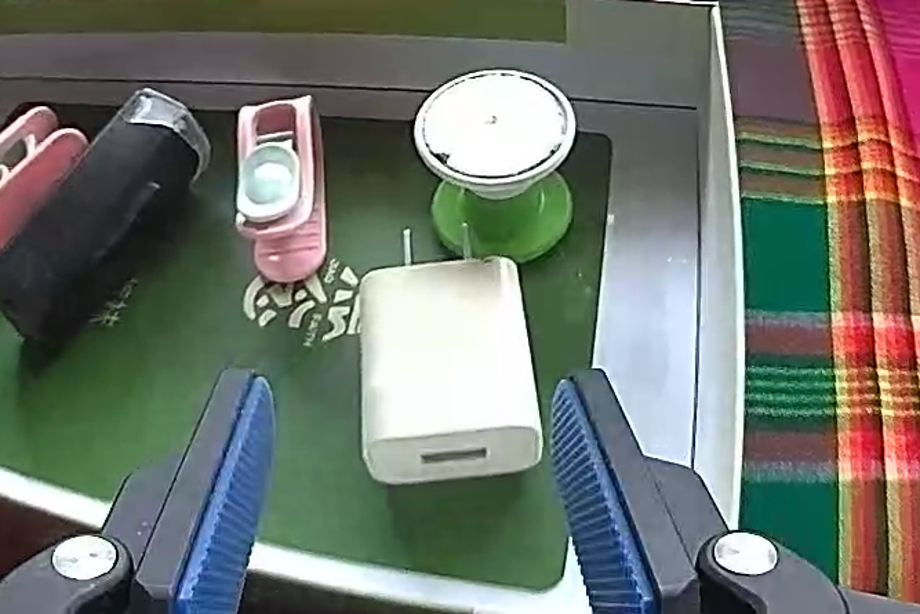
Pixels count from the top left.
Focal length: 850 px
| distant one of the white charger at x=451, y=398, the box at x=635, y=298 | the box |
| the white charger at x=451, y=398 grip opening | 3.2 cm |
